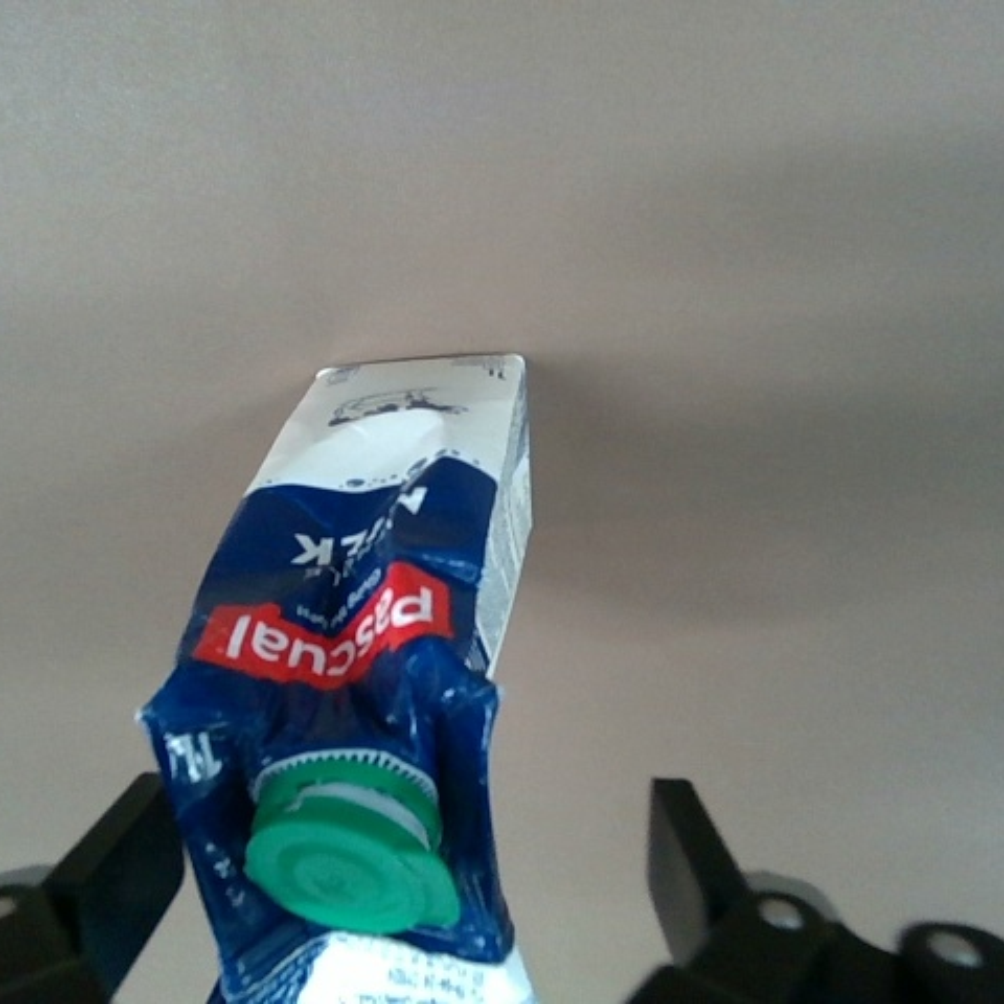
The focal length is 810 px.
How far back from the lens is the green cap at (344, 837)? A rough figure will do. Around 5 inches.
